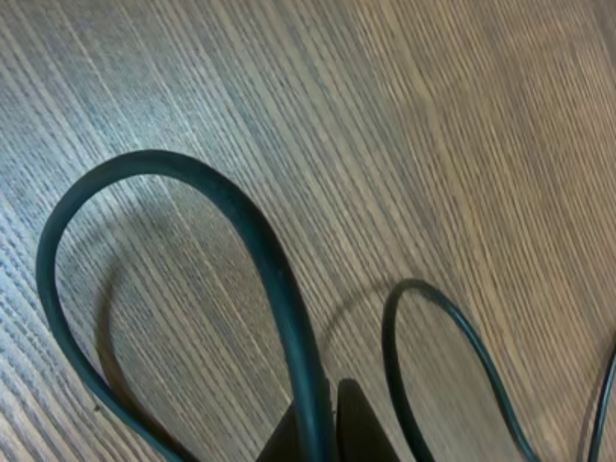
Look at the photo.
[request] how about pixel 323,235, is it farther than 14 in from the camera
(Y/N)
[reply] N
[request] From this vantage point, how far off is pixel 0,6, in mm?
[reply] 145
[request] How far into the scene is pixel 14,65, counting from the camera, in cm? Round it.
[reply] 15
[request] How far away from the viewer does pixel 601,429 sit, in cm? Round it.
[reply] 21
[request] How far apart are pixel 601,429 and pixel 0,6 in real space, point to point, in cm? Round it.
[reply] 27
